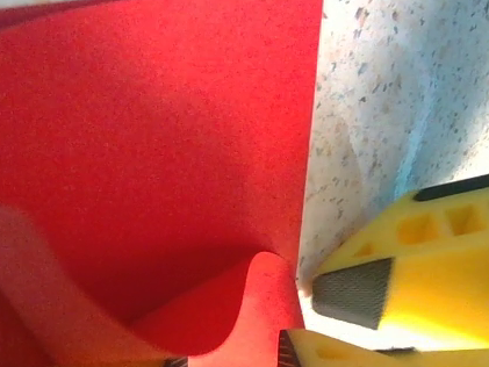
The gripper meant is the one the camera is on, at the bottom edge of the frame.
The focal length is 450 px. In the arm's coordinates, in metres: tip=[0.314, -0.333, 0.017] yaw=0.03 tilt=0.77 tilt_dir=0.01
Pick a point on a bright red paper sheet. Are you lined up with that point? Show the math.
Bright red paper sheet: pixel (109, 149)
Going straight down, the gripper lands at: (217, 339)
Offset right in the picture ≈ -0.018 m
Offset up in the picture ≈ 0.049 m
Picture right, in the arm's axes = (cos(yaw), sin(yaw)) = (cos(0.03), sin(0.03)) = (1.000, 0.030)
Picture up, in the arm's axes = (-sin(yaw), cos(yaw)) = (-0.030, 1.000)
Move = offset right * picture right + offset up * picture up = -0.018 * (1.000, 0.030) + 0.049 * (-0.030, 1.000) = (-0.019, 0.048) m
New position = tip + move = (0.314, -0.333) + (-0.019, 0.048) = (0.295, -0.285) m
Distance to move = sqrt((-0.019)^2 + 0.048^2) = 0.052 m
Lined up (within 0.02 m)? 0.052 >= 0.02, so no
